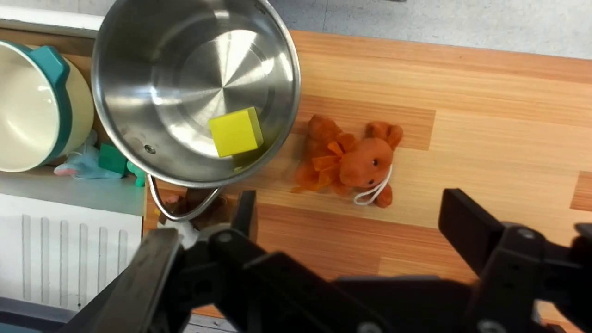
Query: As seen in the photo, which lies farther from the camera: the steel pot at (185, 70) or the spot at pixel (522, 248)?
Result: The steel pot at (185, 70).
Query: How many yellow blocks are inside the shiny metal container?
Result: Just one
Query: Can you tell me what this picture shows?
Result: A black gripper hovers over a wooden surface with a steel pot holding a yellow block, an orange-brown plush toy beside it, and a cream and teal pot to the left.
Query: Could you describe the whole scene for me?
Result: Seen from above, a wood-patterned surface holds a shiny steel pot with a yellow block inside and a small orange-brown stuffed animal to its right. On the left are a cream-colored pot with a teal rim and handle and a white ridged surface. Black gripper parts reach in from the bottom of the view.
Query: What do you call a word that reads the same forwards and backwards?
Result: A palindrome
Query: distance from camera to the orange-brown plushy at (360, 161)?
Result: 24.7 cm.
